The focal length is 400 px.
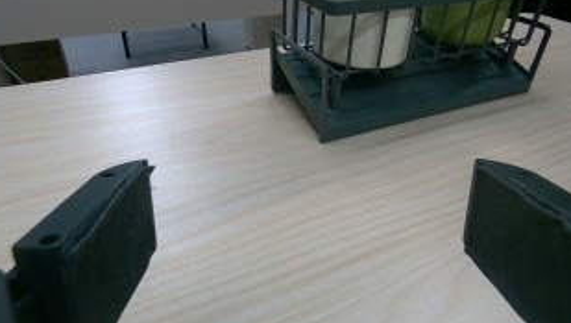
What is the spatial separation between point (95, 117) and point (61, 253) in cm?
30.9

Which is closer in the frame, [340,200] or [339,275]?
[339,275]

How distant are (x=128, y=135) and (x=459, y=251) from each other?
0.249m

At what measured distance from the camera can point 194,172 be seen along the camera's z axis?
0.912ft

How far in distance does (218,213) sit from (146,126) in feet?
0.413

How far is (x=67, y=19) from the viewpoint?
53.94 inches

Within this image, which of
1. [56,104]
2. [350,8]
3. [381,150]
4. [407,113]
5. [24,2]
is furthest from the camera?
[24,2]

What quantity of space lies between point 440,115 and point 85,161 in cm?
29.0

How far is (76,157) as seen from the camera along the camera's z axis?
28.9 centimetres

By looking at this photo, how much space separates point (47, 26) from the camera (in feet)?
4.455

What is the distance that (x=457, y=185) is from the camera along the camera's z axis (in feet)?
0.889

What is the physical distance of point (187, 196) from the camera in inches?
10.14

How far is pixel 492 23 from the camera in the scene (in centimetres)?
33.7

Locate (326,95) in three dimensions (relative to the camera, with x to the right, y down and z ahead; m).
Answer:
(0.029, -0.048, 0.289)

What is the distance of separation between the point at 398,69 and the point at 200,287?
0.256 meters

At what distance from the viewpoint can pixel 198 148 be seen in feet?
0.990

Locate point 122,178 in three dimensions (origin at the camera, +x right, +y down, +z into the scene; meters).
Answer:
(-0.035, 0.004, 0.086)

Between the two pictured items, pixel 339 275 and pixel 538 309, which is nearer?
pixel 538 309

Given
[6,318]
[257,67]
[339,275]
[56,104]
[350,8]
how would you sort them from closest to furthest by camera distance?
[6,318] → [339,275] → [350,8] → [56,104] → [257,67]

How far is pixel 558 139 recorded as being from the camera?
322 mm

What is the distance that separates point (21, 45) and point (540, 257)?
200.4 centimetres

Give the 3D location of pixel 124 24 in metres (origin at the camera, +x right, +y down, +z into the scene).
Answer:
(-0.593, -0.505, 1.454)
